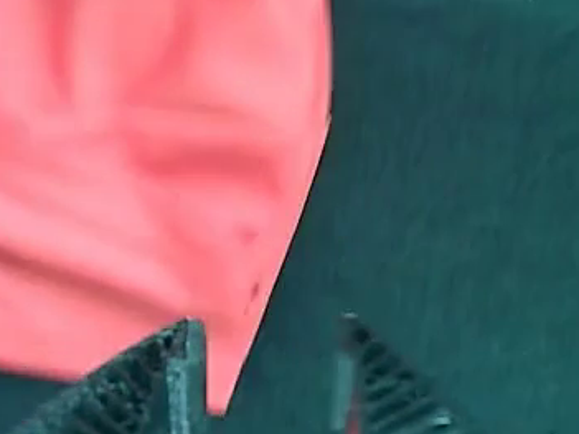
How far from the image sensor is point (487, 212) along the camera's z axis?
25.4cm

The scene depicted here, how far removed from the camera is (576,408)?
28.0cm

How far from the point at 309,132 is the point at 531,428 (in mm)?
139

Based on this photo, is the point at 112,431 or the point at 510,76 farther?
the point at 510,76

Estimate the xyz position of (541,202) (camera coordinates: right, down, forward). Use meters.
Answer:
(0.083, -0.005, 0.257)

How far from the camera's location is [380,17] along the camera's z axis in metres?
0.231

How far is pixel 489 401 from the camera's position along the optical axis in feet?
0.897

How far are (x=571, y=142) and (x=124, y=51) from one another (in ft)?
0.479

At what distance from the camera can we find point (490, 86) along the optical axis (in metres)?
0.243

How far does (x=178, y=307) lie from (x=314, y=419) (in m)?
0.073

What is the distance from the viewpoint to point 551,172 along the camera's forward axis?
255 mm

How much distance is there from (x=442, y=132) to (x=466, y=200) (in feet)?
0.080

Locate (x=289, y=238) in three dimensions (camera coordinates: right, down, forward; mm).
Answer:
(0, 7, 239)

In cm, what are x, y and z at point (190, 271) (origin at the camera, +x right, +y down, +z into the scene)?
(-2.9, 1.6, 22.1)

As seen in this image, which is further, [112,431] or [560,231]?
[560,231]

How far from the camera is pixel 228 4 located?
0.223 m

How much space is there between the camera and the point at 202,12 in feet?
0.738

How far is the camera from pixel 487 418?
10.82 inches

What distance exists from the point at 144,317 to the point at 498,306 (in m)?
0.123

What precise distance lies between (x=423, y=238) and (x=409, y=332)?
3.3 cm
